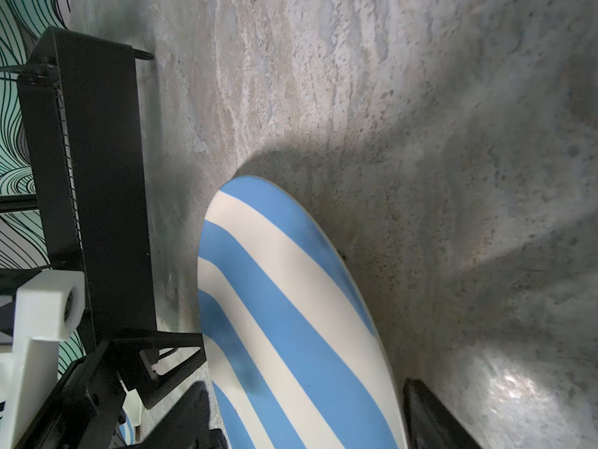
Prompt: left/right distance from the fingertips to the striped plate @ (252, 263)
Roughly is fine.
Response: Left 3 centimeters

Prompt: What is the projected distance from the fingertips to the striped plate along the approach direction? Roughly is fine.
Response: Approximately 8 centimeters

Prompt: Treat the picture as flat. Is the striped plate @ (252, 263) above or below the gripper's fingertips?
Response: Above

